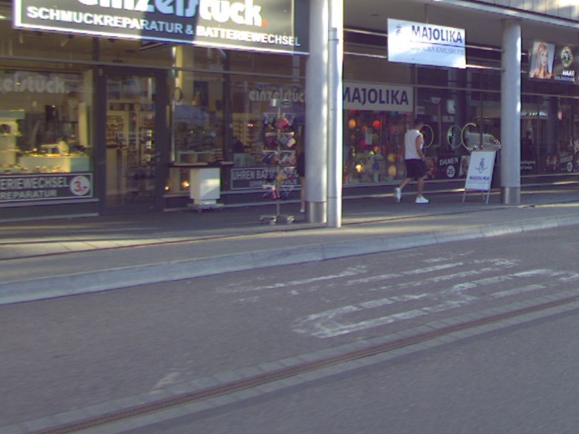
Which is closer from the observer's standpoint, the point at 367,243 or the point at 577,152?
the point at 367,243

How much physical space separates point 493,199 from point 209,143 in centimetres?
609

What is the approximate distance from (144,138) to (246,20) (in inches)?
220

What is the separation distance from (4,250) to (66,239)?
941 millimetres

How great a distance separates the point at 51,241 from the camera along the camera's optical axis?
9.56m

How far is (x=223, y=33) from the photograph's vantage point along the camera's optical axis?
1022 cm

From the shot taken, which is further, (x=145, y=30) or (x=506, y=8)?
(x=506, y=8)

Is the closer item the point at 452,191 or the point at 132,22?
the point at 132,22

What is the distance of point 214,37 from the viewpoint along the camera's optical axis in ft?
33.6

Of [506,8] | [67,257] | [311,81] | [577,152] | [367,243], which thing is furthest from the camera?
[577,152]

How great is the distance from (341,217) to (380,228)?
0.88 meters

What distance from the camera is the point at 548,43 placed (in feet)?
47.9

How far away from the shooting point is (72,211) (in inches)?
495

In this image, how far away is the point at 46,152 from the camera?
12637mm

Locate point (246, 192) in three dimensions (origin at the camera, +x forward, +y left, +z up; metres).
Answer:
(14.37, 0.83, 0.49)

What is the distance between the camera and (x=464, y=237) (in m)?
10.2

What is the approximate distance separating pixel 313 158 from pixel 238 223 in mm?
1566

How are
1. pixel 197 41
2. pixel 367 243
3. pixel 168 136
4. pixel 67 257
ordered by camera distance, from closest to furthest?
1. pixel 67 257
2. pixel 367 243
3. pixel 197 41
4. pixel 168 136

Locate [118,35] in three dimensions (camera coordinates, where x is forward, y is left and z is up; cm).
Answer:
(949, 228, 236)

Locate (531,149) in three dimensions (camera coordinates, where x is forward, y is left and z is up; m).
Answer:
(22.60, -8.22, 2.15)

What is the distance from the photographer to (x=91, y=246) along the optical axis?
9181 mm

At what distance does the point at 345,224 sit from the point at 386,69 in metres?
7.71

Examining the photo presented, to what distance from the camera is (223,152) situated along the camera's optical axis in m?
13.8
